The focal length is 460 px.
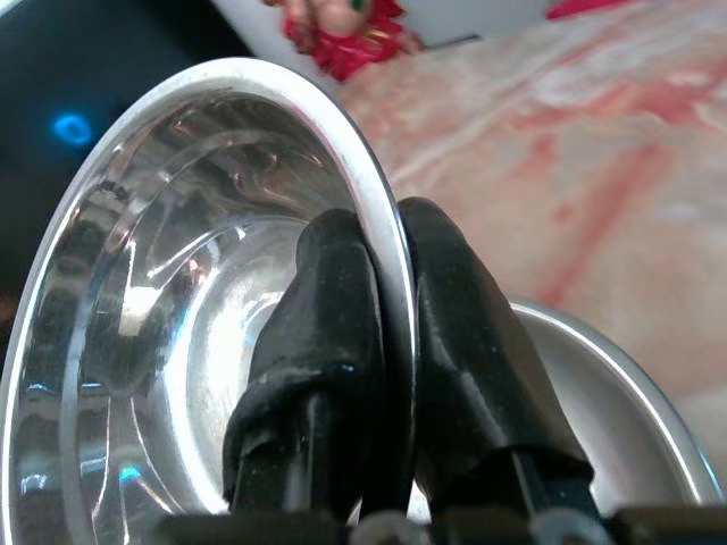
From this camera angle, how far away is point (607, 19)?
394mm

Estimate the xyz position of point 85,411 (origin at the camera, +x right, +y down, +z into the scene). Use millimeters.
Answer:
(-95, 50, 157)

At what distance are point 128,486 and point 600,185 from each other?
0.258 metres

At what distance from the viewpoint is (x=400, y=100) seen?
60.4 centimetres

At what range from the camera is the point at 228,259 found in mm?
155

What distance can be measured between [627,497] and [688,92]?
0.804 feet

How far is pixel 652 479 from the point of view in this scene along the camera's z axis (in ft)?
0.410

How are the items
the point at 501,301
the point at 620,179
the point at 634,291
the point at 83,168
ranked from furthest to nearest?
the point at 620,179 > the point at 634,291 > the point at 83,168 > the point at 501,301

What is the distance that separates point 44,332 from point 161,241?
0.050 metres

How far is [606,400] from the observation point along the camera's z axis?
0.146 meters

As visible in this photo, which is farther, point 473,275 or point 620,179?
point 620,179

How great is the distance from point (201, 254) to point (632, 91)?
296 mm

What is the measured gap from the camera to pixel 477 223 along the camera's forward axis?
0.960 feet

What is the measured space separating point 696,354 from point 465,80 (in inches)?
16.61

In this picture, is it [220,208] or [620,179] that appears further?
[620,179]

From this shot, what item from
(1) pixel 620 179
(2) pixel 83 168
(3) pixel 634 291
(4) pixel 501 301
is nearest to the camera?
(4) pixel 501 301

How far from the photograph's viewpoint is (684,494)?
116 mm

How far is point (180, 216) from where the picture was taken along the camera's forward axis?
156 millimetres

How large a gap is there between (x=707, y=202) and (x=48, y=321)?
0.269 meters

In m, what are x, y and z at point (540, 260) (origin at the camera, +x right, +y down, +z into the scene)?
(0.093, -0.003, 0.237)

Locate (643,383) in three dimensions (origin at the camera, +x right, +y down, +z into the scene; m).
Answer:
(0.086, 0.036, 0.139)

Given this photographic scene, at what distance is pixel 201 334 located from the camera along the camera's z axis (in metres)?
0.159

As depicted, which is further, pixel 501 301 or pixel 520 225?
pixel 520 225
